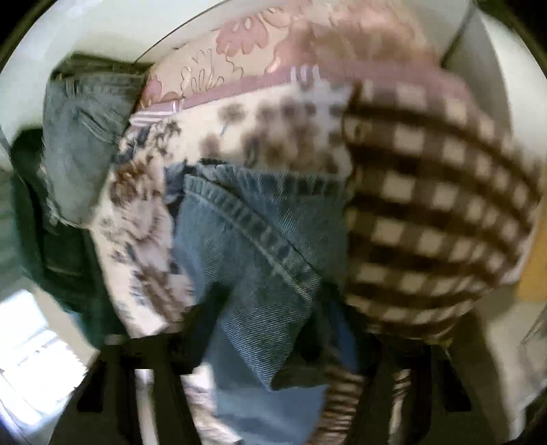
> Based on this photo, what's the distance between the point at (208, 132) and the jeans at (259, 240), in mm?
133 mm
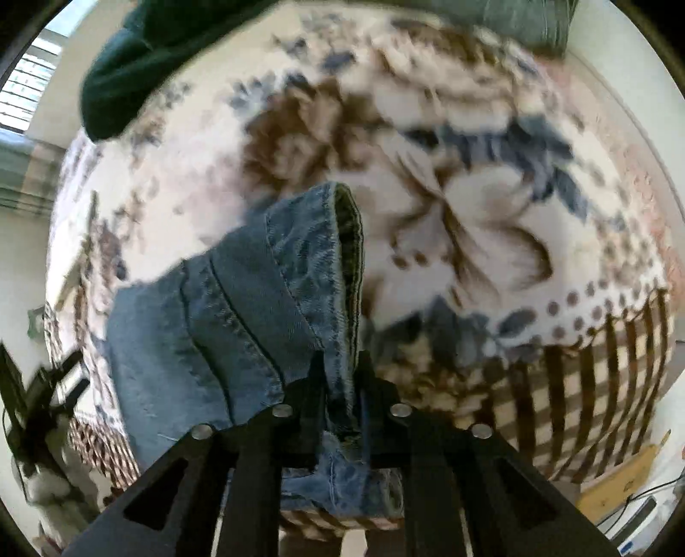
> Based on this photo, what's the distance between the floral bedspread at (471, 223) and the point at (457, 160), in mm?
50 mm
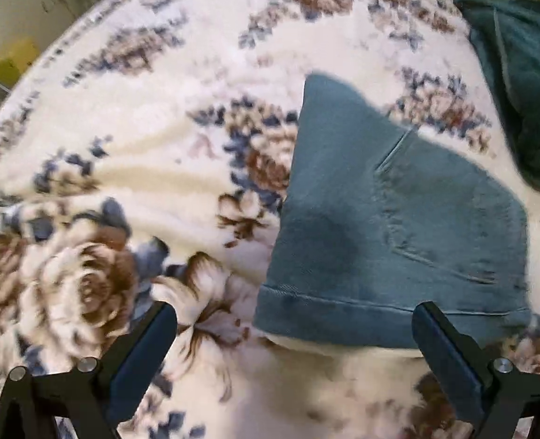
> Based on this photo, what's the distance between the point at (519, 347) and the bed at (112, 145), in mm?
464 mm
